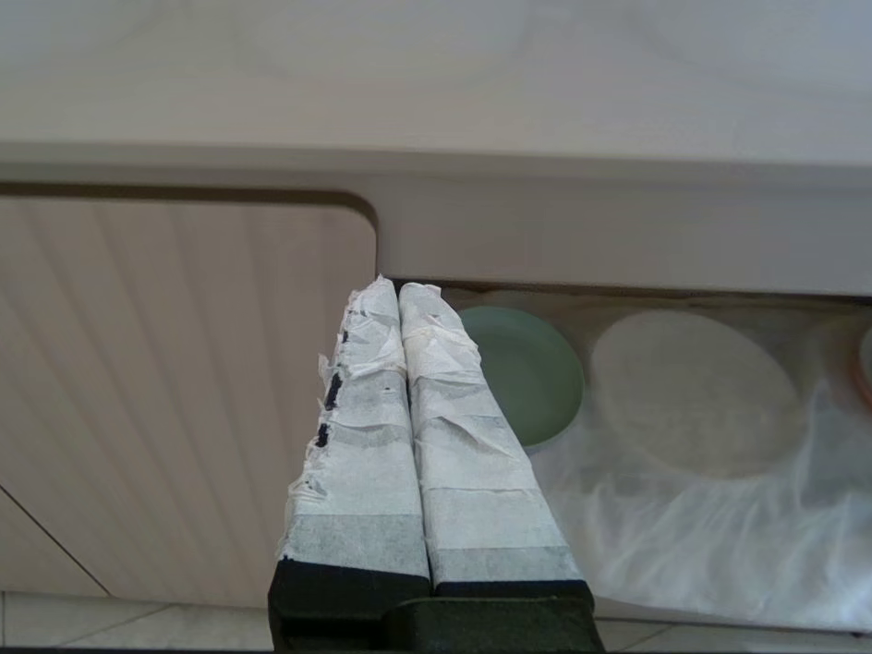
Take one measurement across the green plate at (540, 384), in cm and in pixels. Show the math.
True span ≈ 17.3 cm
Edge pixels: (501, 306), (563, 430)
Span in the image = √((563 - 501)² + (430 - 306)²) = 139 px
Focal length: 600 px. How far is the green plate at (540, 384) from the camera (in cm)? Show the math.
Distance from the camera = focal length · true span / span in the image = 600 · 17.3 / 139 = 74.7 cm
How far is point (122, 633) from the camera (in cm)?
97.9
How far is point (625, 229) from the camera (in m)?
0.338
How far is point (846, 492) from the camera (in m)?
0.646
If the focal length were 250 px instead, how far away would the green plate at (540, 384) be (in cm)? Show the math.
Distance from the camera = focal length · true span / span in the image = 250 · 17.3 / 139 = 31.1 cm
